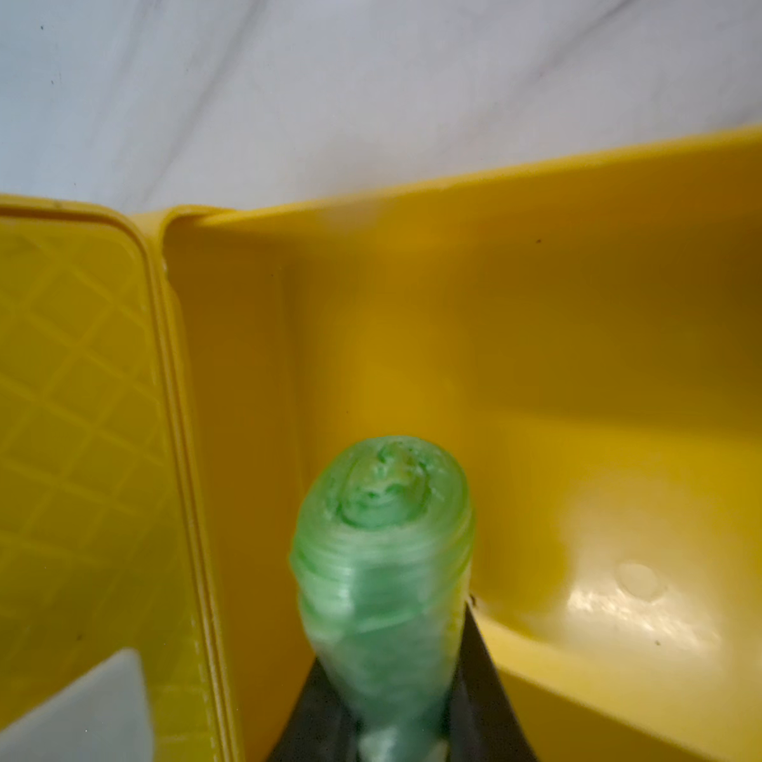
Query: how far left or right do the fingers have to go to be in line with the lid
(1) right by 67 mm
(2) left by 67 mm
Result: (2)
